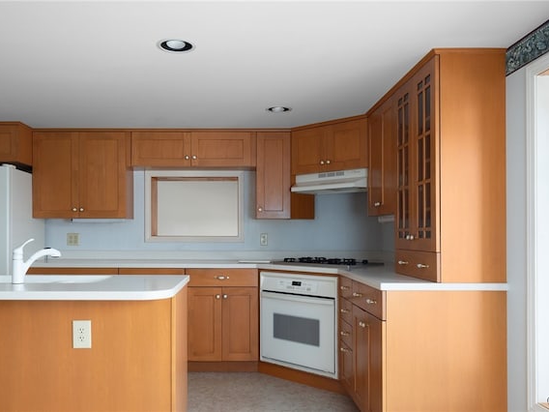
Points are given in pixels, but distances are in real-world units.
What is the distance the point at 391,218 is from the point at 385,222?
75cm

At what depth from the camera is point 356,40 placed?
235 cm

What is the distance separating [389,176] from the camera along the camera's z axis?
3282 millimetres

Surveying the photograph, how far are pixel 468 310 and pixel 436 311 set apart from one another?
16 centimetres

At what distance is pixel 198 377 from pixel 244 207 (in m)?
1.57

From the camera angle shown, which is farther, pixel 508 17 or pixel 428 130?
pixel 428 130

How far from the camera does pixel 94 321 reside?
7.50 ft

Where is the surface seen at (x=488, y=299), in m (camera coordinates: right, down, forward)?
(1.07, 0.47, 2.50)

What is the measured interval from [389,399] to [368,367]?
0.98 ft

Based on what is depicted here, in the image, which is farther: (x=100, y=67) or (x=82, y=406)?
(x=100, y=67)

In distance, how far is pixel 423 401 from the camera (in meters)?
2.52

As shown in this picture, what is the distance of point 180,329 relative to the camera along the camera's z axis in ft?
8.40

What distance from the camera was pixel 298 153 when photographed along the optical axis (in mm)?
4312

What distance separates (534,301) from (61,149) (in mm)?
3831

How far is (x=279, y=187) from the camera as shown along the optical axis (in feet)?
14.4

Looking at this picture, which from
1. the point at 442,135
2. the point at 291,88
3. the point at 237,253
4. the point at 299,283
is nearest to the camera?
the point at 442,135

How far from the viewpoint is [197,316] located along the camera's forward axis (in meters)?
4.16

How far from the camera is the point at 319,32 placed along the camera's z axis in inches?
89.3

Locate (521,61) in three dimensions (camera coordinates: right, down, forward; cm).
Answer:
(118, -69, 238)

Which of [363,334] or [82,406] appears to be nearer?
[82,406]

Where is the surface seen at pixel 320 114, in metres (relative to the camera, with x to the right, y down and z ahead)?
(0.35, -0.70, 3.85)

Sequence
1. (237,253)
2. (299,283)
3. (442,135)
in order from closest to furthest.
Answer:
1. (442,135)
2. (299,283)
3. (237,253)

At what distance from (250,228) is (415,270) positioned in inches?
85.6
